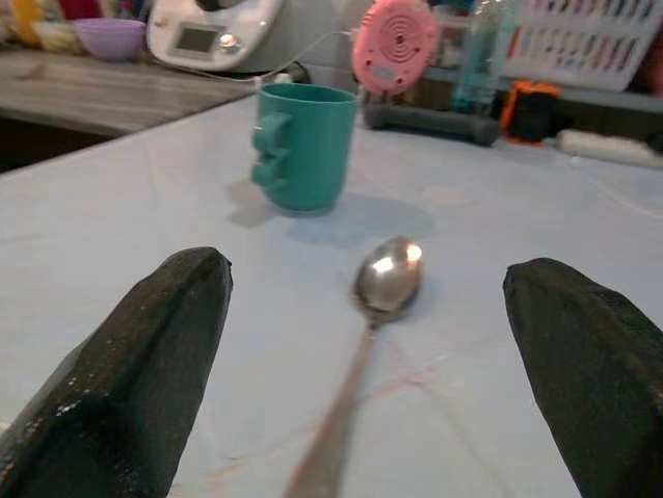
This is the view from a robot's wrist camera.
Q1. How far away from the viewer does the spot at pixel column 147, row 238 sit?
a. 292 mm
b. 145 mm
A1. a

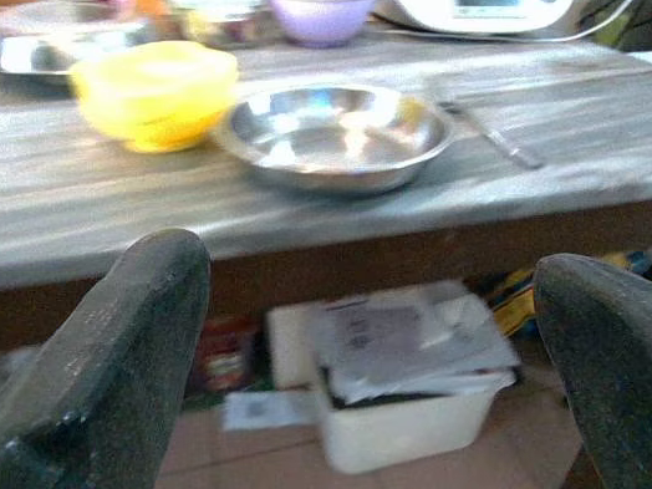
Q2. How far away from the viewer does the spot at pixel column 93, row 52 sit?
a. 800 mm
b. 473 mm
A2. b

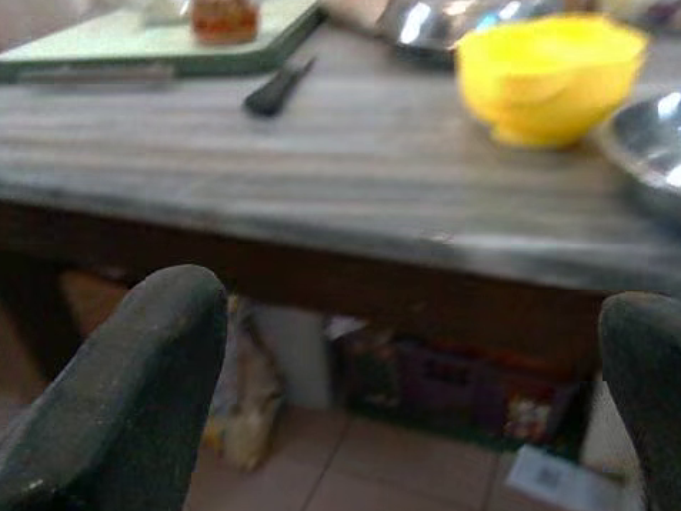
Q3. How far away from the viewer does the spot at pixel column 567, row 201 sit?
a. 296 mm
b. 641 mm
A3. a

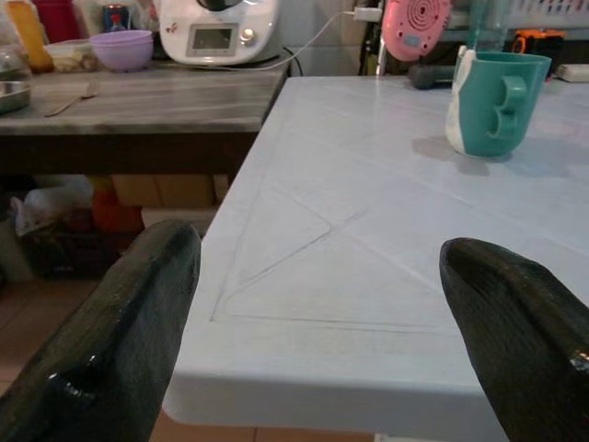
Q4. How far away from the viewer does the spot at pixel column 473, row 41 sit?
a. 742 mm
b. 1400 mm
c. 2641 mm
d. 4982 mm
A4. a

